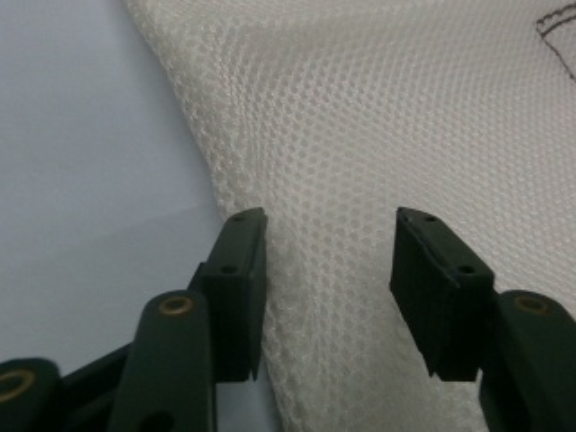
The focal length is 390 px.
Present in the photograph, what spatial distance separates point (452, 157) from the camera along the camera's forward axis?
161 millimetres

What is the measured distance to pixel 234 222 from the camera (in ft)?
0.305

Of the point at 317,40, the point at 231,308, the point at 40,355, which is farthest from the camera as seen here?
the point at 317,40

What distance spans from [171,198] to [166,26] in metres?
0.060

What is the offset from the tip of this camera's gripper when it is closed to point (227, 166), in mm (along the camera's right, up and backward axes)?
(-29, 22, -3)

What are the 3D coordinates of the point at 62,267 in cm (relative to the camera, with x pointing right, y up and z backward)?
(-6.7, -1.5, -11.7)

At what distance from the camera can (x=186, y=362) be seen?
55 millimetres

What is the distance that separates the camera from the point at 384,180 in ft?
0.463

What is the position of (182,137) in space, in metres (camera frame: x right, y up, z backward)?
(-0.035, 0.026, -0.129)

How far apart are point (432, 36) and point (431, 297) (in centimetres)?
14.1

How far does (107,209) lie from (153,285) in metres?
0.029

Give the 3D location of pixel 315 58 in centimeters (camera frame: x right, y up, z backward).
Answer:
(1.1, 6.2, -15.4)

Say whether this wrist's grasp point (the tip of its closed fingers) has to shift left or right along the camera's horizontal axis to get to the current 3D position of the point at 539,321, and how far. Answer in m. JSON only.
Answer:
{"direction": "right", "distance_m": 0.030}

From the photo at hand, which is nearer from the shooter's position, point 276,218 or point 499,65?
point 276,218

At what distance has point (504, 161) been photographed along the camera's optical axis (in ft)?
0.547

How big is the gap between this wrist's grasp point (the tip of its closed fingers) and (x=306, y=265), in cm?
0.9

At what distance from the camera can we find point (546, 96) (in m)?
0.188

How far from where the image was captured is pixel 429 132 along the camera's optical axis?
6.42 inches

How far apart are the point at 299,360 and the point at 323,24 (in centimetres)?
12.7

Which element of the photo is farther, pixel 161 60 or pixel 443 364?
pixel 161 60

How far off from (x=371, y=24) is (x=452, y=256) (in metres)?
0.125

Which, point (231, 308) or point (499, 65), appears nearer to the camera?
point (231, 308)

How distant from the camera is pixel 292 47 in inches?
5.88

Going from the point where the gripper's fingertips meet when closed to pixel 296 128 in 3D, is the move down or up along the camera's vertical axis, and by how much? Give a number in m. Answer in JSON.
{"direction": "up", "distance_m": 0.039}

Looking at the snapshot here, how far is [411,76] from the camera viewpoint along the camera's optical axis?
0.169 m

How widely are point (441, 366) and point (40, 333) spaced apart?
0.346ft

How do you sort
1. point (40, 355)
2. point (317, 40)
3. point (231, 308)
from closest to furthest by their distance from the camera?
point (231, 308) → point (40, 355) → point (317, 40)
